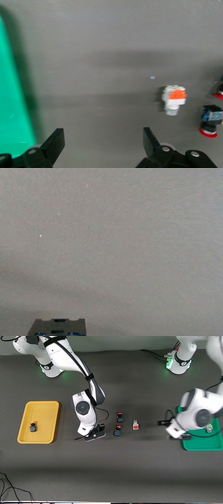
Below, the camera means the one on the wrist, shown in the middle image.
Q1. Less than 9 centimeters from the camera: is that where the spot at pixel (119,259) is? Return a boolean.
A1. False

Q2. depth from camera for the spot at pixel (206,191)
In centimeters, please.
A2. 21.6

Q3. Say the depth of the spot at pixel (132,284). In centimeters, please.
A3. 21.5

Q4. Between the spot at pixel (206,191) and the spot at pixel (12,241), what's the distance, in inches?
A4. 5.4

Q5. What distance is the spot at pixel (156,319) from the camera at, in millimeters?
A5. 218

